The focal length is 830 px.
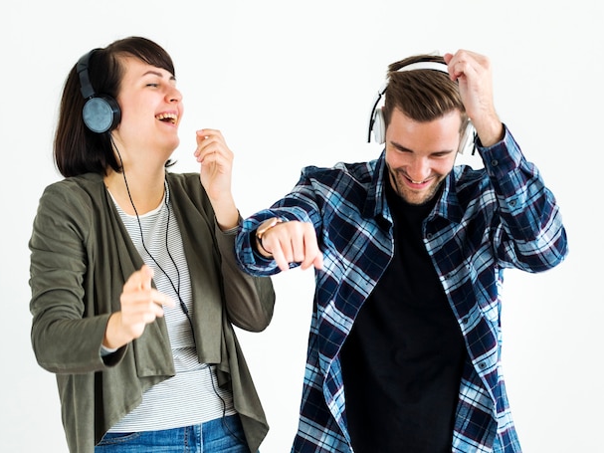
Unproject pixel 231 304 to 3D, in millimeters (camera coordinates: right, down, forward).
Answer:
(-158, 174, 1860)

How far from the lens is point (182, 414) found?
5.75 feet

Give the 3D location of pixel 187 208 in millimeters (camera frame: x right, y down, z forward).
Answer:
(-260, -41, 1887)

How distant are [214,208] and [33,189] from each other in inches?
40.9

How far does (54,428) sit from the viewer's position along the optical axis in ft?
8.79

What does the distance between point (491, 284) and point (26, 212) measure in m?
1.55

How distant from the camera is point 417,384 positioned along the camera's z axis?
5.77 feet

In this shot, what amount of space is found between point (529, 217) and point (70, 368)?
0.92 metres

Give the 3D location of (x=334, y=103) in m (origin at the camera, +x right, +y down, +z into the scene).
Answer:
(0.12, -0.44, 2.93)

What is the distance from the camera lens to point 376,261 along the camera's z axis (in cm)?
181

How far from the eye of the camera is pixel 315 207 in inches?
71.2

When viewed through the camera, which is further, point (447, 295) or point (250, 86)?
point (250, 86)

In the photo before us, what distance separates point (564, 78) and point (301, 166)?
0.99 meters

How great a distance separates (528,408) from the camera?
3.05 meters

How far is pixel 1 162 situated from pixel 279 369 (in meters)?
1.16

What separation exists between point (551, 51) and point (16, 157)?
1.86 meters

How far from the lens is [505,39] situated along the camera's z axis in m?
2.94

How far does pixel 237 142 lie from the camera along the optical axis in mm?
2834

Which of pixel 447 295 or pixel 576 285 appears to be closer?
pixel 447 295

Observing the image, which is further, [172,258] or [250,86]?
[250,86]

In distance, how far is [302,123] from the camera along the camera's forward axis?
9.48ft
